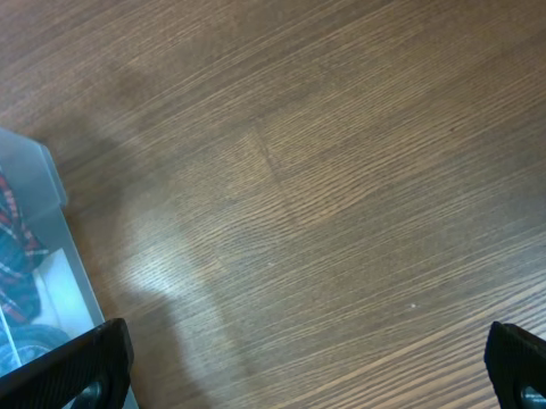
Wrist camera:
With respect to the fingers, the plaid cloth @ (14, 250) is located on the left.
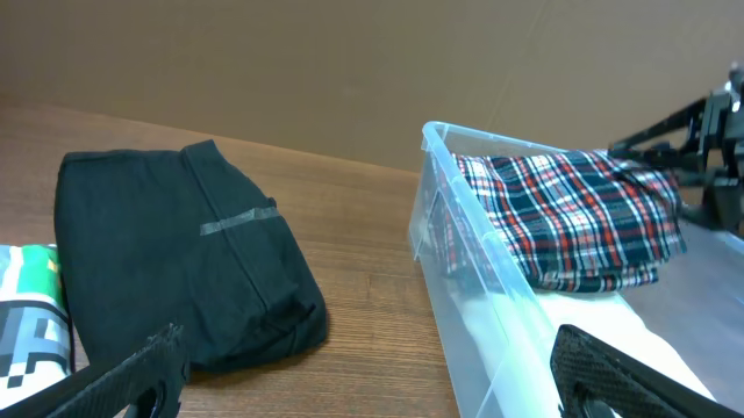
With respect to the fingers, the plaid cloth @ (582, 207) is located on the right.
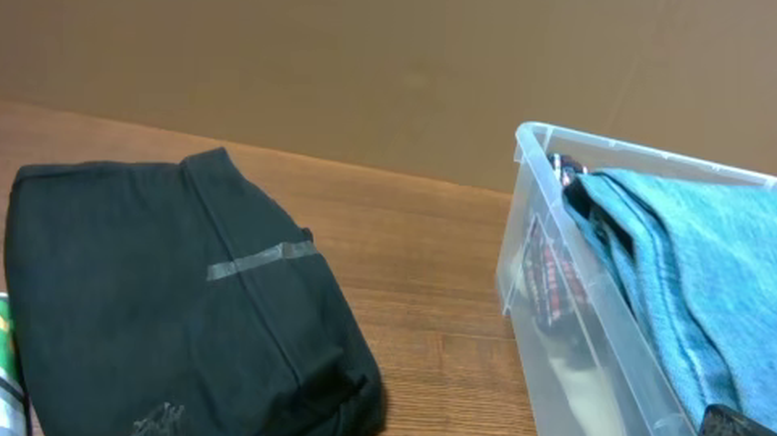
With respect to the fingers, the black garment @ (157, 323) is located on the left.
